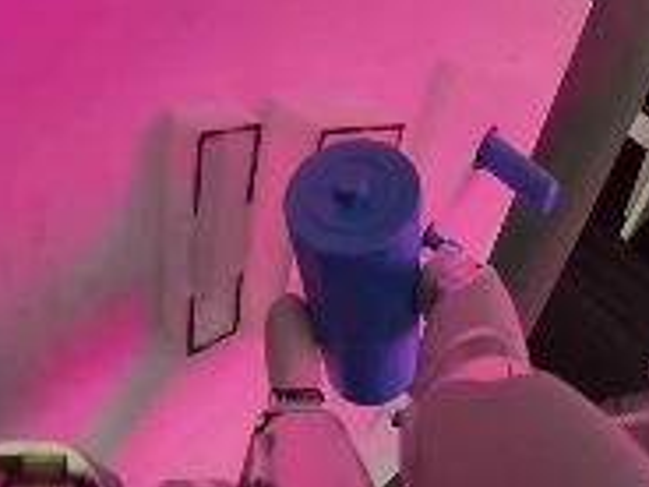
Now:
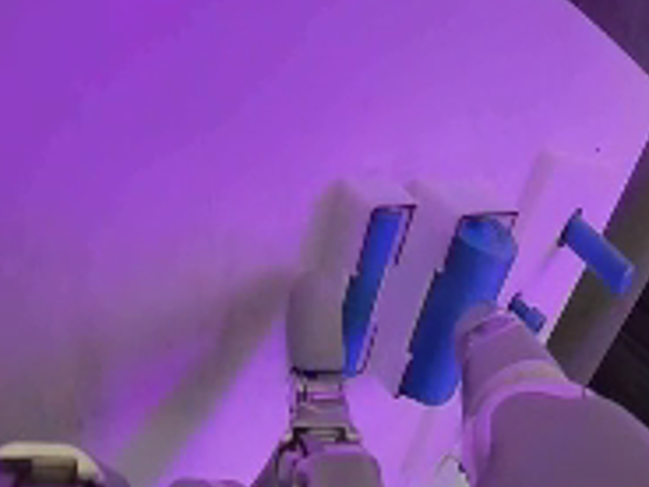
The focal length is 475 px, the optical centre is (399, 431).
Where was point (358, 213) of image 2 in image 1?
[187, 136]
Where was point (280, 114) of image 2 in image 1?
[77, 34]
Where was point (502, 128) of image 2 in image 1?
[385, 32]
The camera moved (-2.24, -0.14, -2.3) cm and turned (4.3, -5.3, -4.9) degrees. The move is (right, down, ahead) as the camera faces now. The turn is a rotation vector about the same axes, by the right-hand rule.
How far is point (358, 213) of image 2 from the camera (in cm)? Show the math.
Same point in image 1: (187, 136)
Lens distortion: too large to triangulate
Depth by eye: about 12.5 cm
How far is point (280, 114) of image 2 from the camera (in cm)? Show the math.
Same point in image 1: (77, 34)
Lens distortion: too large to triangulate
Depth by eye: about 9.9 cm
